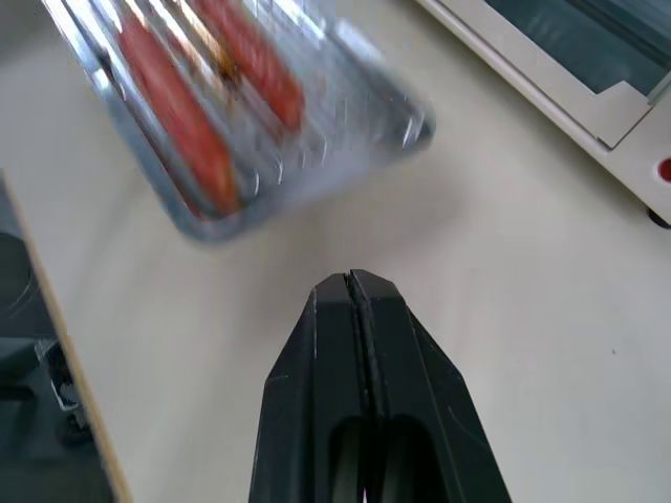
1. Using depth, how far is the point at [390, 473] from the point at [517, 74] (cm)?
Straight line: 24.8 centimetres.
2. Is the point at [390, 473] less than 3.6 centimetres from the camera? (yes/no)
no
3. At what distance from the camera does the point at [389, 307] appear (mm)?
Estimated at 74 millimetres.
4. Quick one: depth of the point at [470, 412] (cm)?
Roughly 6.1 centimetres from the viewpoint.
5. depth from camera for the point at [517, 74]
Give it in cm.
About 24.1 centimetres.
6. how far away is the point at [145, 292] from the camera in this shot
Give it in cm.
20.3 centimetres.
